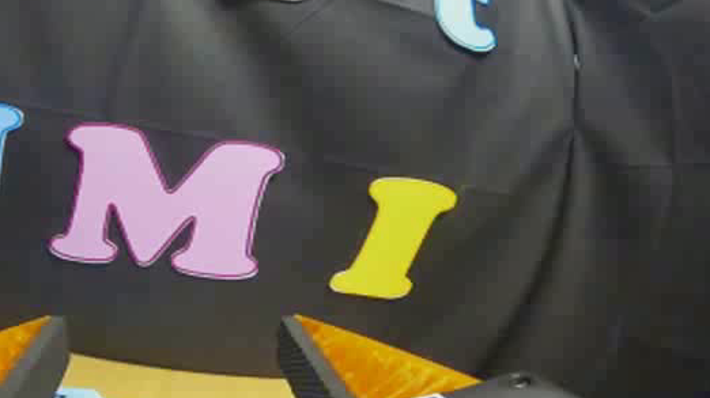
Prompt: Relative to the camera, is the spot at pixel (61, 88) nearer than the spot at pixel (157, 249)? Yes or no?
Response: Yes

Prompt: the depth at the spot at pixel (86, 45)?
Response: Judging by eye, the spot at pixel (86, 45) is 53.0 cm from the camera.

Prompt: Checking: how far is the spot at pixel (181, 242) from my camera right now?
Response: Judging by eye, the spot at pixel (181, 242) is 66.5 cm from the camera.

